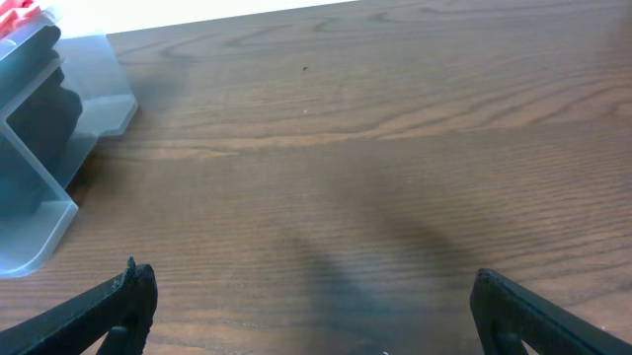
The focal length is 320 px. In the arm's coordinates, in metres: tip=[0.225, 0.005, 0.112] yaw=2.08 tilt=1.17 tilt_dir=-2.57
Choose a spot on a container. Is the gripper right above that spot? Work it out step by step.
Container: pixel (49, 148)
Where the gripper would land: below the picture
Error right in the picture ~ -0.266 m
Error up in the picture ~ 0.184 m
Picture right, in the arm's axes = (cos(yaw), sin(yaw)) = (cos(2.08), sin(2.08)) = (-0.487, 0.873)
Picture up, in the arm's axes = (-sin(yaw), cos(yaw)) = (-0.873, -0.487)
Move = error right * picture right + error up * picture up = -0.266 * (-0.487, 0.873) + 0.184 * (-0.873, -0.487) = (-0.031, -0.322) m
Target = tip + move = (0.225, 0.005) + (-0.031, -0.322) = (0.194, -0.317) m
Distance to move = sqrt((-0.031)**2 + (-0.322)**2) = 0.323 m
Lined up (within 0.02 m)? 0.323 >= 0.02, so no
